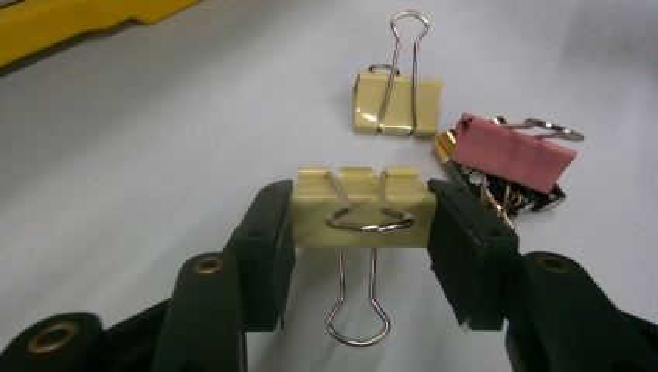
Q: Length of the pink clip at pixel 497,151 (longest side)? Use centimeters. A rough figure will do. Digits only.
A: 4
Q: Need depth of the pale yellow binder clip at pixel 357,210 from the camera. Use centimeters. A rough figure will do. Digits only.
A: 9
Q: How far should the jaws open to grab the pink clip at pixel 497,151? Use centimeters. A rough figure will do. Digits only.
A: 2
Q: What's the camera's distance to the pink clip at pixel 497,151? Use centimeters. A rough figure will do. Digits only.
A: 14
